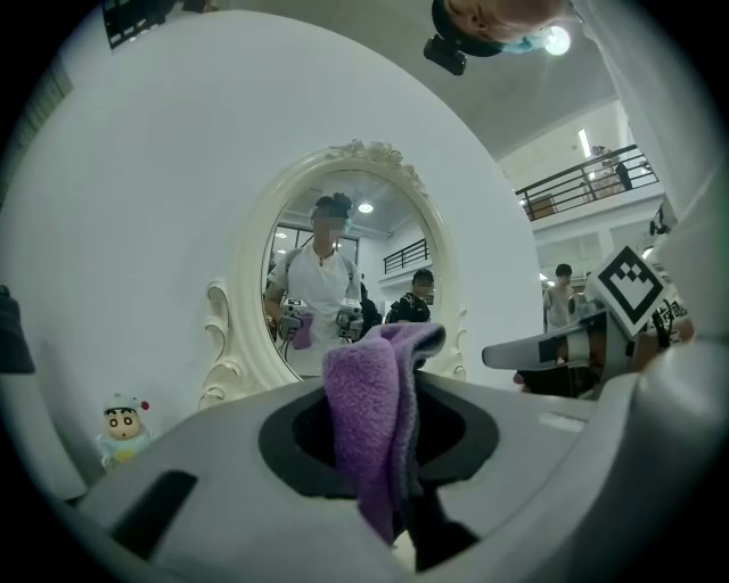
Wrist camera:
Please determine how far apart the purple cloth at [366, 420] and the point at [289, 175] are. roughly 0.39 meters
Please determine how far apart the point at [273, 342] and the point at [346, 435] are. roughly 0.27 meters
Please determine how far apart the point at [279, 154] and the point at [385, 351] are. roughly 0.42 meters
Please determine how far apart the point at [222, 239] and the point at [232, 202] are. roughly 0.07 meters
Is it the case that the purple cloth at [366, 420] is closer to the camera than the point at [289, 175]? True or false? true
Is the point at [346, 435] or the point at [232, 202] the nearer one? the point at [346, 435]
